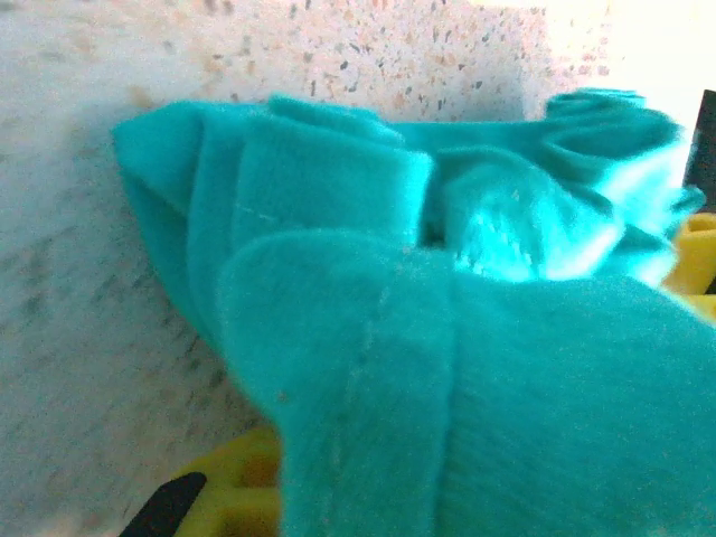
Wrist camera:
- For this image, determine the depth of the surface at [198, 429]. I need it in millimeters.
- Somewhere near 87 millimeters.
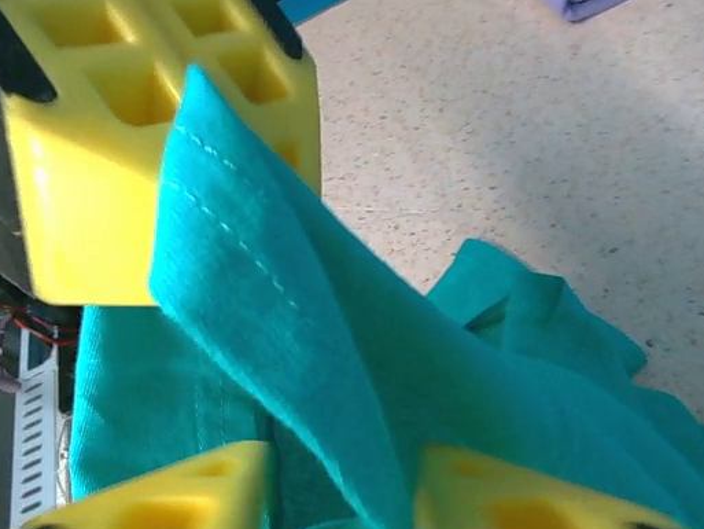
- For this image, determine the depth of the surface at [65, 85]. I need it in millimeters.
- Somewhere near 64 millimeters.
